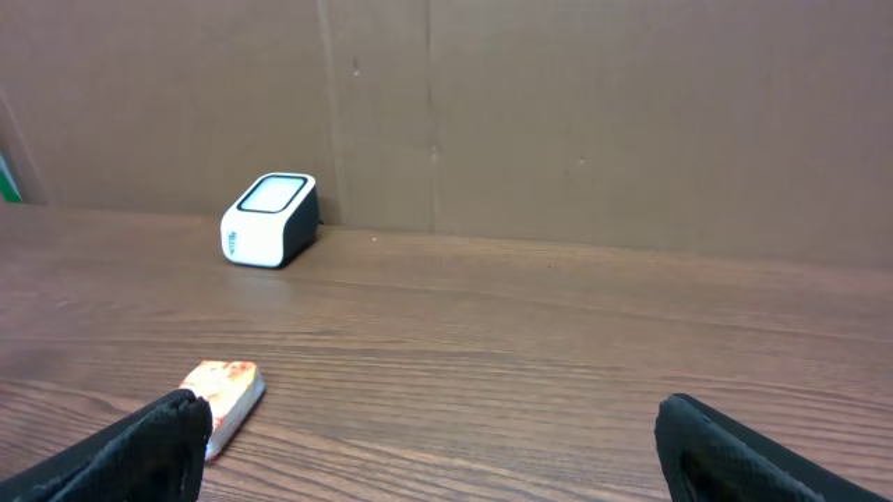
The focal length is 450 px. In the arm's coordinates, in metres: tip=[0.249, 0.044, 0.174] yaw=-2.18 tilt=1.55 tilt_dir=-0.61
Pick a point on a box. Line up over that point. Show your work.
Box: pixel (223, 391)
Going straight down, the gripper lands: below the picture
Error right in the picture ≈ -0.164 m
Error up in the picture ≈ 0.179 m
Picture right, in the arm's axes = (cos(yaw), sin(yaw)) = (cos(-2.18), sin(-2.18)) = (-0.572, -0.820)
Picture up, in the arm's axes = (-sin(yaw), cos(yaw)) = (0.820, -0.572)
Move = error right × picture right + error up × picture up = -0.164 × (-0.572, -0.820) + 0.179 × (0.820, -0.572) = (0.241, 0.032) m
New position = tip + move = (0.249, 0.044) + (0.241, 0.032) = (0.490, 0.076) m
Length of the move = √(0.241² + 0.032²) = 0.243 m
Lined up to begin with (within 0.02 m)? 0.243 ≥ 0.02, so no
